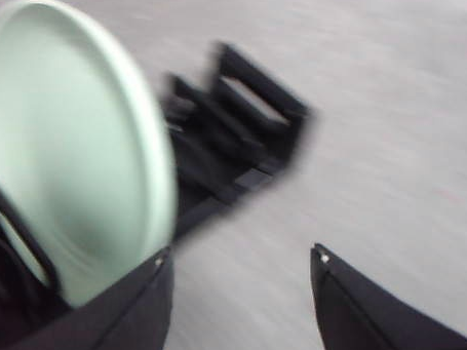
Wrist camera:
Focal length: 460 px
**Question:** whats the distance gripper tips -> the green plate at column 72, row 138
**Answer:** 21.3 centimetres

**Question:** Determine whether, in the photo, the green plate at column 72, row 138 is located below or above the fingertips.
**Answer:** above

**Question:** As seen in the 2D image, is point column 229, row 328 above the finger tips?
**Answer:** no

